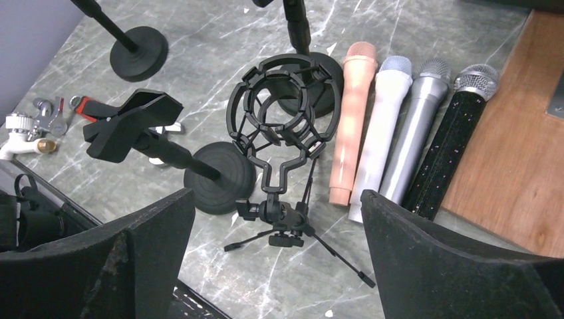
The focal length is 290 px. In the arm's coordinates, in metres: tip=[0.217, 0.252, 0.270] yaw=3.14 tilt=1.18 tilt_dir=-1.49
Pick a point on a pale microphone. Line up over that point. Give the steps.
Pale microphone: at (394, 81)
Spot straight below the gripper: (321, 227)
Offset right in the picture ~ 0.108 m
Offset up in the picture ~ 0.187 m
Picture right, in the arm's axes = (cos(yaw), sin(yaw)) = (cos(3.14), sin(3.14)) = (-1.000, 0.002)
Picture up, in the arm's axes = (-sin(yaw), cos(yaw)) = (-0.002, -1.000)
Move = offset right * picture right + offset up * picture up = 0.108 * (-1.000, 0.002) + 0.187 * (-0.002, -1.000) = (-0.108, -0.187) m
New position = tip + move = (0.217, 0.252) + (-0.108, -0.187) = (0.109, 0.065) m
Distance to move = sqrt((-0.108)**2 + (-0.187)**2) = 0.216 m
Already lined up (within 0.02 m)? 0.216 >= 0.02, so no
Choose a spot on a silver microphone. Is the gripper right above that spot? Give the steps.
Silver microphone: at (429, 88)
Spot straight below the gripper: (321, 227)
Offset right in the picture ~ 0.152 m
Offset up in the picture ~ 0.174 m
Picture right, in the arm's axes = (cos(yaw), sin(yaw)) = (cos(3.14), sin(3.14)) = (-1.000, 0.002)
Picture up, in the arm's axes = (-sin(yaw), cos(yaw)) = (-0.002, -1.000)
Move = offset right * picture right + offset up * picture up = 0.152 * (-1.000, 0.002) + 0.174 * (-0.002, -1.000) = (-0.152, -0.174) m
New position = tip + move = (0.217, 0.252) + (-0.152, -0.174) = (0.065, 0.078) m
Distance to move = sqrt((-0.152)**2 + (-0.174)**2) = 0.231 m
Lined up (within 0.02 m)? 0.231 >= 0.02, so no
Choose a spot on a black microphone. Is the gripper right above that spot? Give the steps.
Black microphone: at (476, 82)
Spot straight below the gripper: (321, 227)
Offset right in the picture ~ 0.205 m
Offset up in the picture ~ 0.172 m
Picture right, in the arm's axes = (cos(yaw), sin(yaw)) = (cos(3.14), sin(3.14)) = (-1.000, 0.002)
Picture up, in the arm's axes = (-sin(yaw), cos(yaw)) = (-0.002, -1.000)
Move = offset right * picture right + offset up * picture up = 0.205 * (-1.000, 0.002) + 0.172 * (-0.002, -1.000) = (-0.205, -0.172) m
New position = tip + move = (0.217, 0.252) + (-0.205, -0.172) = (0.012, 0.080) m
Distance to move = sqrt((-0.205)**2 + (-0.172)**2) = 0.268 m
Lined up (within 0.02 m)? 0.268 >= 0.02, so no
